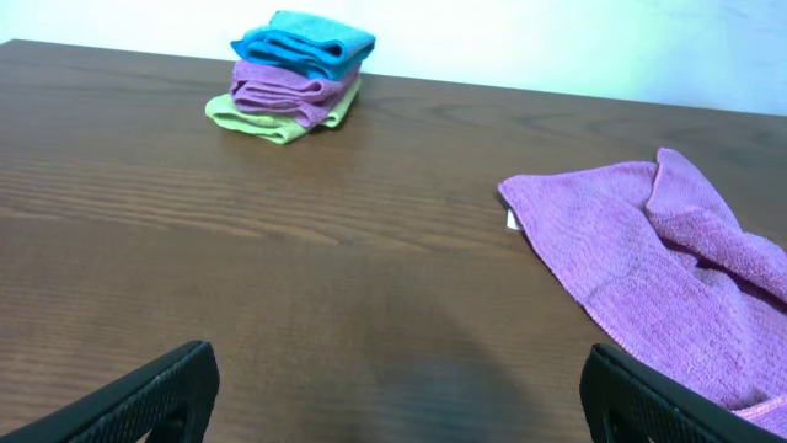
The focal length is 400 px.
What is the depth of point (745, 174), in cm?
47.3
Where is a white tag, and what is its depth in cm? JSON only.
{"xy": [512, 223], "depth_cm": 36.4}
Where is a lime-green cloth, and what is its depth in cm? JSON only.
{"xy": [277, 128], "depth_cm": 42.1}
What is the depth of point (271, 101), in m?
0.408
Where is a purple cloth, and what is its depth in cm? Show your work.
Position in the image: (268, 90)
Edge pixels: (230, 91), (339, 98)
Apparent span = sqrt((339 - 230)^2 + (98 - 91)^2) = 109 px
True span ≈ 11.6 cm
Depth = focal length * true span / apparent span = 400 * 11.6 / 109 = 42.6 cm
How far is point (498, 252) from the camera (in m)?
0.334
